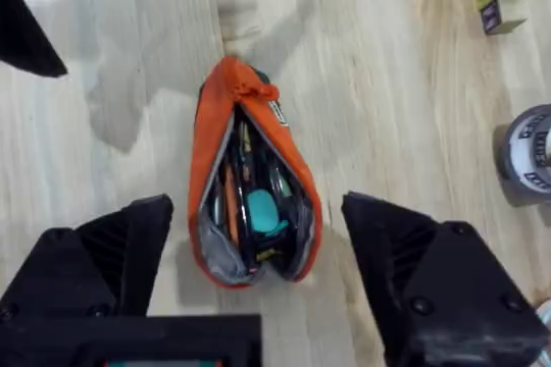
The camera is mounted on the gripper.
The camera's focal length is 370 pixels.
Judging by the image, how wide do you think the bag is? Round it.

10 cm wide.

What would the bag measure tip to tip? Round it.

Best guess, 21 cm.

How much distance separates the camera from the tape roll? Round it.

39 cm or so.

